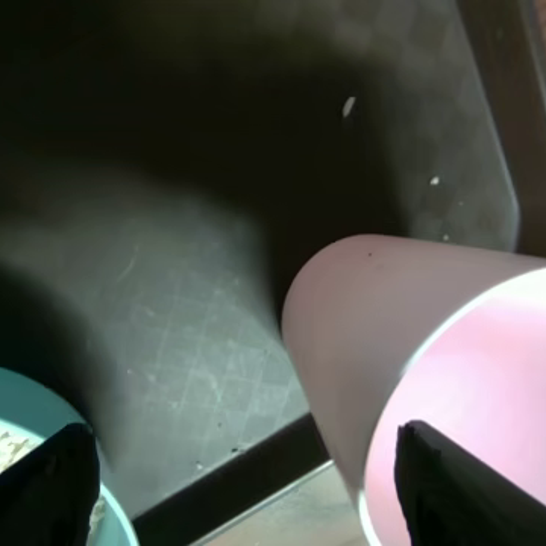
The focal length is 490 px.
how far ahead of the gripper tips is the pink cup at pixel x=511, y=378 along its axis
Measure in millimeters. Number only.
41
